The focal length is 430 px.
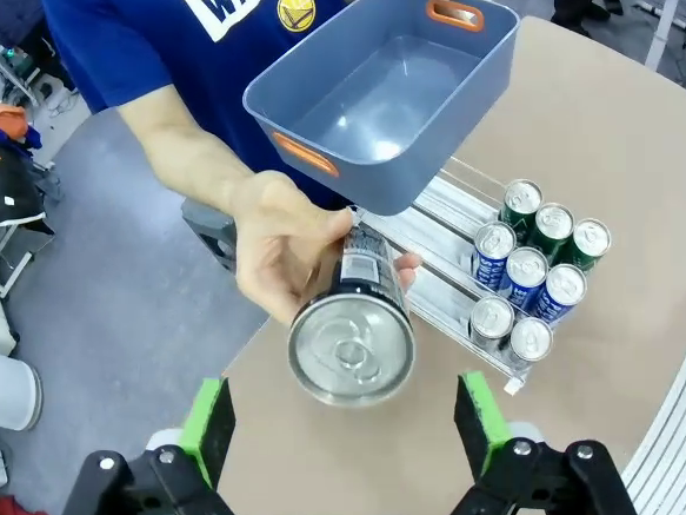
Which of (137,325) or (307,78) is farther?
(137,325)

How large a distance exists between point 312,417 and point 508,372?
0.30m

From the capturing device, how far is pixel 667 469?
0.54 meters

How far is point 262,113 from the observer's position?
17.29 inches

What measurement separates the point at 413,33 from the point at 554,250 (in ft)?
1.14

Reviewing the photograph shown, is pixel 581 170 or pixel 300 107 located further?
pixel 581 170

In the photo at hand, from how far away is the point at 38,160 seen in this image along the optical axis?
259.7 centimetres

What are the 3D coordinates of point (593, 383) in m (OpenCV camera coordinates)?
(0.367, 0.186, 0.529)

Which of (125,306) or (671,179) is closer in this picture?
(671,179)

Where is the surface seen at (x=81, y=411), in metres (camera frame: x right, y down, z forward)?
(-1.257, 0.746, 1.680)

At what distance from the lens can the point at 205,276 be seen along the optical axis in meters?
1.82

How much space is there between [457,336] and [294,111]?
1.264ft

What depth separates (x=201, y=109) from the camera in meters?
0.54

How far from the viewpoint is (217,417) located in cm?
12.2

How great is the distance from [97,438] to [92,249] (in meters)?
1.02

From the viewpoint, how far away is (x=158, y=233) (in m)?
1.98

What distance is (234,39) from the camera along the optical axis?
1.562 feet
